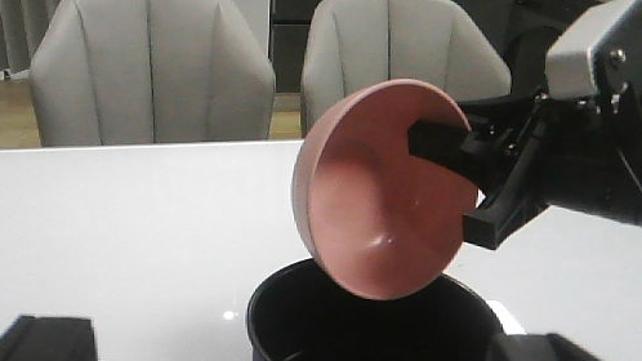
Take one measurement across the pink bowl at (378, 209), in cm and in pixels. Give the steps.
Real size ≈ 12.4 cm
Opposite edges: (372, 86), (395, 297)
Size in the image = √((395 − 372)² + (297 − 86)²) = 212 px
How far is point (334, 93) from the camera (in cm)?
133.1
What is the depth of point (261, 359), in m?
0.39
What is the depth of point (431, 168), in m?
0.40
